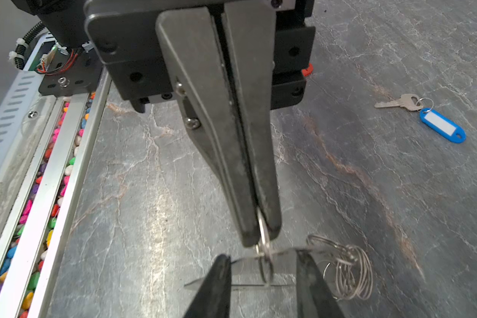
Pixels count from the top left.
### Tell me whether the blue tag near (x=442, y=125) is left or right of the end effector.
Right.

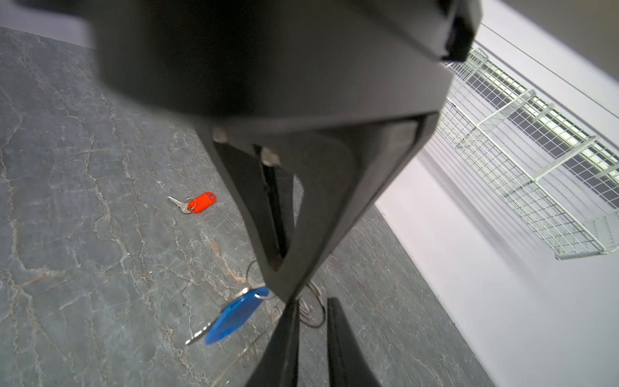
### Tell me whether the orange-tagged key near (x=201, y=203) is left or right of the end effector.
Left.

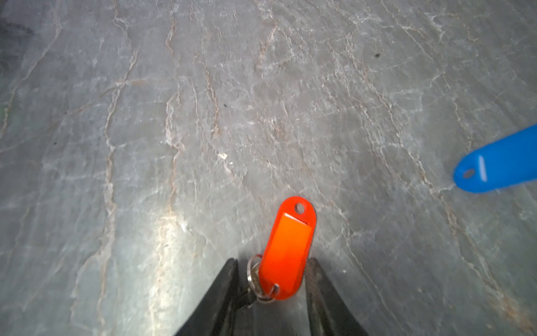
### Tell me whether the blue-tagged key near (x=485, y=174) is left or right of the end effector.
Right.

